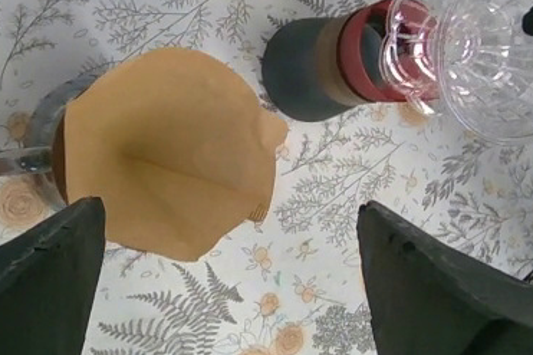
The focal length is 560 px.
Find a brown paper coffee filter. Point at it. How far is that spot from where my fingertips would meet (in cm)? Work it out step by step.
Where the fingertips would meet: at (227, 209), depth ≈ 14.9 cm
Brown paper coffee filter: at (170, 137), depth ≈ 32.0 cm
Forward = object depth − fingertip depth = 32.0 − 14.9 = 17.1 cm
Right of the fingertips ≈ -3.5 cm
Down from the fingertips ≈ -1.9 cm
Distance = √(forward² + right² + down²) = √(17.1² + (-3.5)² + (-1.9)²) = 17.6 cm
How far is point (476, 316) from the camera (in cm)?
7.5
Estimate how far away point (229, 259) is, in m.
0.469
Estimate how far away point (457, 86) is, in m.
0.301
